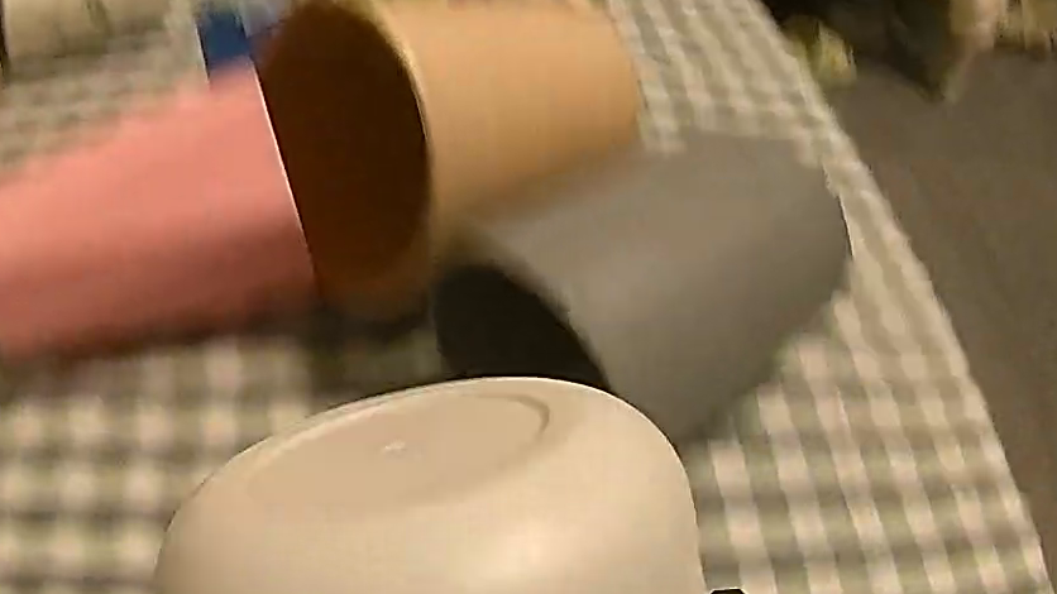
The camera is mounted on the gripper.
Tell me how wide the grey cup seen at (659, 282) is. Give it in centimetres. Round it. Looks like 7 centimetres.
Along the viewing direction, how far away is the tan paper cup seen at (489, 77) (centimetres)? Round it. About 17 centimetres.
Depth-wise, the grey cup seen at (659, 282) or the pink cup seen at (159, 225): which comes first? The grey cup is closer.
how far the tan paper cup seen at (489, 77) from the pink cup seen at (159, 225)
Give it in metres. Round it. Roughly 0.09 metres in a straight line.
